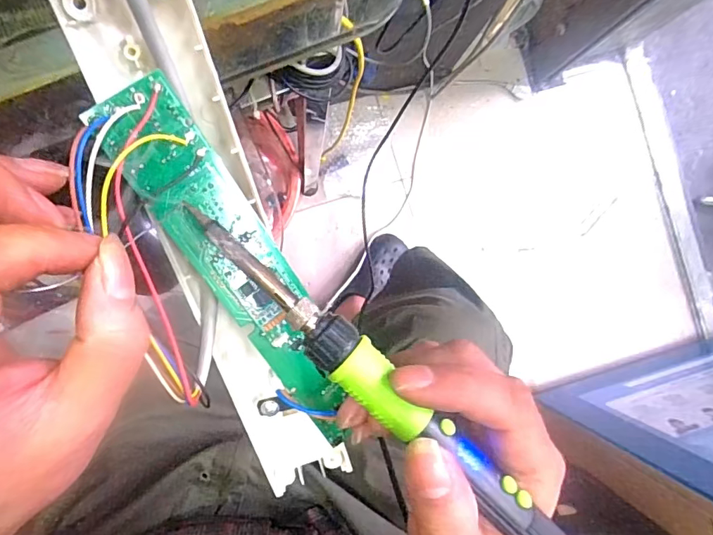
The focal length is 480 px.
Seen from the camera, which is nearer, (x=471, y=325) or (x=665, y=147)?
(x=471, y=325)

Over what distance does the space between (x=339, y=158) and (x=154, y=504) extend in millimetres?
778

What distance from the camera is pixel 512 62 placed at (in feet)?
3.793

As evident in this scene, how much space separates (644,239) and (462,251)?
1.558 ft

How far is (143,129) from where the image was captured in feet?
0.586

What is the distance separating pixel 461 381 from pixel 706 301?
4.439 feet

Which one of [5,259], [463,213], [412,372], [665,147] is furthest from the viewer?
[665,147]

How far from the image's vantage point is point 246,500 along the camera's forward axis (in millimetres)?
479

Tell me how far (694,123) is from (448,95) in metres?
0.835

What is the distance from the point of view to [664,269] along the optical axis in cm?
122.9

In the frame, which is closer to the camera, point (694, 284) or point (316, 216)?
point (316, 216)

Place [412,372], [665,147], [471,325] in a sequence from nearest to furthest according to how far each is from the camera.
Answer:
[412,372] → [471,325] → [665,147]

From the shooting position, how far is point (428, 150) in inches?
43.56

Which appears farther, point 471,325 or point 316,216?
point 316,216

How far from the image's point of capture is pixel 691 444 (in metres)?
0.743

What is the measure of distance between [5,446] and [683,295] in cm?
141.5

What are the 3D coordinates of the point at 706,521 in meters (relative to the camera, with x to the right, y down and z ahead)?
(0.435, 0.317, 0.622)

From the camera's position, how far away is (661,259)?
1226mm

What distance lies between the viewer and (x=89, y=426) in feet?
0.508

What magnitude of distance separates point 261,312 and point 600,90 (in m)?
1.250

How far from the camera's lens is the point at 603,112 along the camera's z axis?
1.204 m

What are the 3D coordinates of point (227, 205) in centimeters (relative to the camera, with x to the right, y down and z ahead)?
(-5.5, -2.7, 20.0)

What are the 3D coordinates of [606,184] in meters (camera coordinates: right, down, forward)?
(0.606, -0.202, 1.199)
